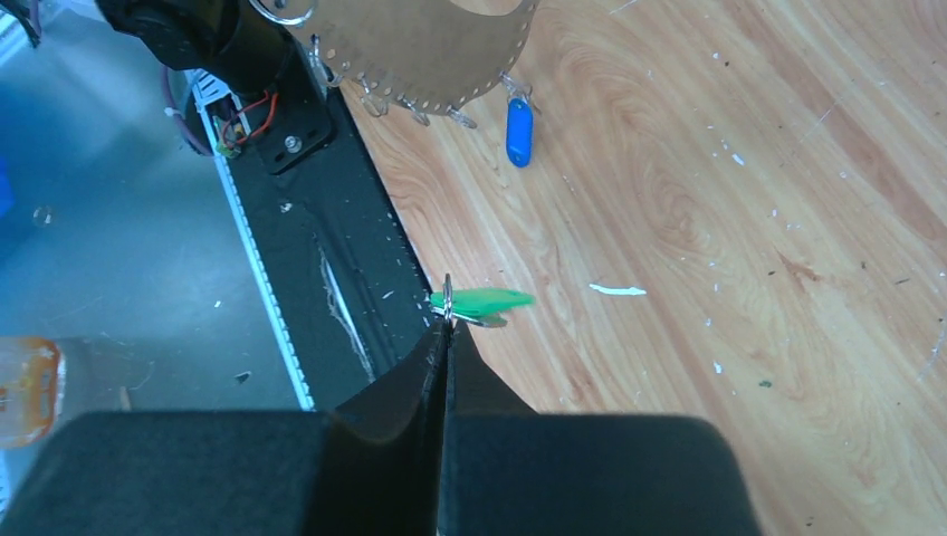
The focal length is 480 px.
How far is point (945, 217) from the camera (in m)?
0.252
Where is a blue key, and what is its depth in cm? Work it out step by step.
Location: (520, 112)
Edge pixels: (517, 166), (521, 98)
Apparent size = sqrt((521 - 517)^2 + (166 - 98)^2) = 68 px
Physical size: about 4.4 cm
Depth = focal length * physical size / apparent size = 480 * 4.4 / 68 = 31.1 cm
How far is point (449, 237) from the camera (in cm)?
34.4
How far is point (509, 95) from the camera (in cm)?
33.9
